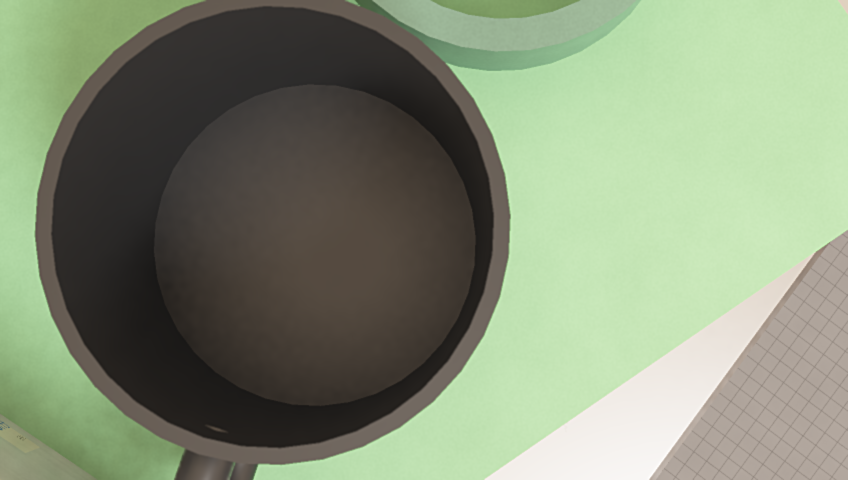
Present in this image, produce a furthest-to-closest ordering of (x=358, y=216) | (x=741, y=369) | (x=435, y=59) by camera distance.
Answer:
(x=741, y=369) > (x=358, y=216) > (x=435, y=59)

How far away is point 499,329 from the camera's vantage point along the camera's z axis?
29.0cm

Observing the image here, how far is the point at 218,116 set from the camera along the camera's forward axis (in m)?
0.288

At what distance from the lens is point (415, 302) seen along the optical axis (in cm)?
28.7

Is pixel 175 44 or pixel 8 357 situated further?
pixel 8 357

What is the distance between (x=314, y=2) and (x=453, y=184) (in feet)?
0.286

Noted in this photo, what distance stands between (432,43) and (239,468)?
10.9 cm

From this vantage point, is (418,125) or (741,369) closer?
(418,125)

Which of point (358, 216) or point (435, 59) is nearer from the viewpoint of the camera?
point (435, 59)

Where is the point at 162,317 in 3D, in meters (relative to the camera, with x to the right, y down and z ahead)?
(-0.063, 0.019, 0.277)

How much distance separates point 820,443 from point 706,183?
28.27 inches

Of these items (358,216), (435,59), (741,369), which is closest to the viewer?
(435,59)

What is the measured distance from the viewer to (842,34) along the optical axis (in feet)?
0.963

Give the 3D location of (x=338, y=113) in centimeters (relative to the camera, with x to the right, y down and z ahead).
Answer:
(-2.1, -3.2, 28.9)

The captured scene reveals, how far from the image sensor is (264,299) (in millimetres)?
287

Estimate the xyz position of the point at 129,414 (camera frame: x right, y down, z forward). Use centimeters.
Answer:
(-5.3, 3.1, 20.7)

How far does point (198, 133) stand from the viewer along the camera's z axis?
28.7 centimetres

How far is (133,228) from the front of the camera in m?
0.266

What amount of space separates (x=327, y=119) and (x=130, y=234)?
57 millimetres

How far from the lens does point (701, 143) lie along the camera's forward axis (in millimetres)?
292

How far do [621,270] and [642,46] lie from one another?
5.7 cm

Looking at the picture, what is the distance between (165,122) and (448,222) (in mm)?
74

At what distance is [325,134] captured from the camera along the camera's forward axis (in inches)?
11.36
